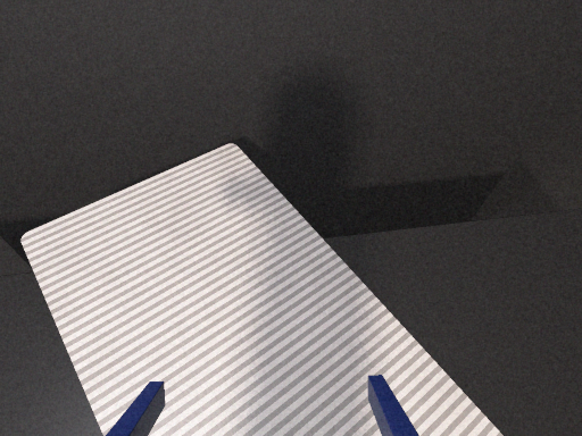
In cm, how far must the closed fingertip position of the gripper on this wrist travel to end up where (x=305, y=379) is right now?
23.1

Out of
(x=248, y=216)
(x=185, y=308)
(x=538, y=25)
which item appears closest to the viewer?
(x=185, y=308)

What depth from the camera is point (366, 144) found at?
737mm

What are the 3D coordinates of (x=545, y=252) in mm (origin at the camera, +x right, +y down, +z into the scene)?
(298, 41, 461)

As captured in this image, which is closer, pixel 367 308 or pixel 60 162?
pixel 367 308

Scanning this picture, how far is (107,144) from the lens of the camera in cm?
63.0

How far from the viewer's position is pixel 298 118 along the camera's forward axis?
65.7cm

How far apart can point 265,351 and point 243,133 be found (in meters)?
0.400

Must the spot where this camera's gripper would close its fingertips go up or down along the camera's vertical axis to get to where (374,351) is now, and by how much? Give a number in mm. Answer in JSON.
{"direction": "down", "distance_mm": 65}

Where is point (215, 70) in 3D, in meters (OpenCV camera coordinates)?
(-0.108, -0.210, 0.559)

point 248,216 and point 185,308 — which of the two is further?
point 248,216

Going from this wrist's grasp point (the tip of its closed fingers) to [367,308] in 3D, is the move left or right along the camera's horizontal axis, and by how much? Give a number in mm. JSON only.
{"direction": "right", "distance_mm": 87}

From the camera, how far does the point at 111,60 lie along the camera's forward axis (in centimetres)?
52.0

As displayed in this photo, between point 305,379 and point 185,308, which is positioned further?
point 185,308

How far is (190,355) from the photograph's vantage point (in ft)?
1.189

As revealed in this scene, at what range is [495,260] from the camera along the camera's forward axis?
450 mm

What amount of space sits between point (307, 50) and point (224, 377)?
1.450 ft

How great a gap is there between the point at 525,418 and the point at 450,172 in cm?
58.9

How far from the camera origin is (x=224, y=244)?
0.436 meters

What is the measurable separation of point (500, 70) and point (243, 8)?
43.6 cm

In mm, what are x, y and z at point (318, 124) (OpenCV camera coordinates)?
(48, -161, 675)

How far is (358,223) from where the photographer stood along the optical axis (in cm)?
95.4

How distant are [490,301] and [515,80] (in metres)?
0.448

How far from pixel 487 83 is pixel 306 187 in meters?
0.373

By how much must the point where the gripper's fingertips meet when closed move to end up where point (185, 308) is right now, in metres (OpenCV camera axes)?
(-0.095, 0.027, 0.247)

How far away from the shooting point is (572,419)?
0.354m

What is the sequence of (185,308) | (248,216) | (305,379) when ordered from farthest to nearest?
(248,216)
(185,308)
(305,379)
